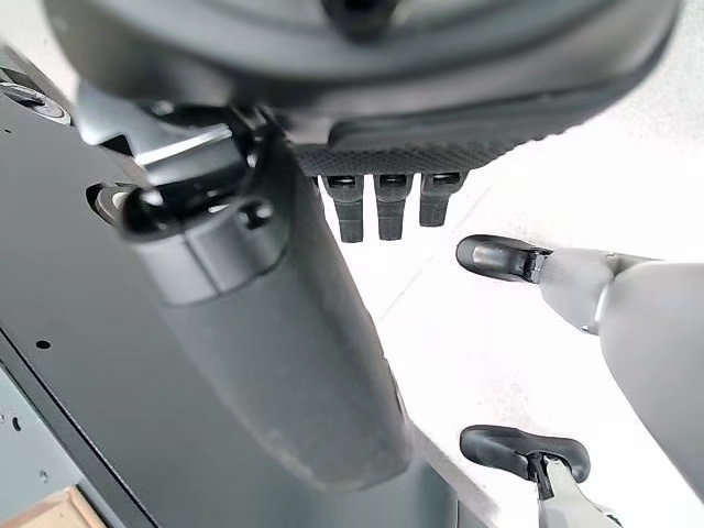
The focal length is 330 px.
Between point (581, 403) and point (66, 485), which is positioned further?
point (581, 403)

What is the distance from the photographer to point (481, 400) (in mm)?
579

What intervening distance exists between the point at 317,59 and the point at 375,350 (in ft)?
0.210

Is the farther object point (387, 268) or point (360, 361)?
point (387, 268)

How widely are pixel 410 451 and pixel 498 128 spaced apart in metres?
0.094

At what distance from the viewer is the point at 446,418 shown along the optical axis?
23.61 inches

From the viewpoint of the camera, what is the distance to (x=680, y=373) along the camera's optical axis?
17.8cm

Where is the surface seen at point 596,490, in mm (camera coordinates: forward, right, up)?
(530, 398, -350)

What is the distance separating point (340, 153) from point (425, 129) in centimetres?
2.7

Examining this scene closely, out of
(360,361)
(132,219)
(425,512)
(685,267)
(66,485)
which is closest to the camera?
(132,219)

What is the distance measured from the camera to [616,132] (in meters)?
0.514

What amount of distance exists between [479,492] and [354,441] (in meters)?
0.646

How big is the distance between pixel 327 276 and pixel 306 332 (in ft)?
0.040

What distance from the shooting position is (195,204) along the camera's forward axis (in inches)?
2.36

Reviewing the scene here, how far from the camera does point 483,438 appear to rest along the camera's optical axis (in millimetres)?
573

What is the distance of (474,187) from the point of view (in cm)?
57.1

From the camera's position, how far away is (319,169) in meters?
0.094

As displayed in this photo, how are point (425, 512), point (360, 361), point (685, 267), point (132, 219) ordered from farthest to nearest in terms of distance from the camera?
point (425, 512)
point (685, 267)
point (360, 361)
point (132, 219)

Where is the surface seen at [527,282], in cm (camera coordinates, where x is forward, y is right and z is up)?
(53.9, 28.8, -1.4)

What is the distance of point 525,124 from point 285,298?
56 millimetres

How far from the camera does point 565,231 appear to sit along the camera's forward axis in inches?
20.97

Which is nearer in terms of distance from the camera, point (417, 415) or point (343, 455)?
point (343, 455)

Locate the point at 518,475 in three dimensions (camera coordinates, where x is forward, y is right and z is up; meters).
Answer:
(0.547, 0.279, -0.334)
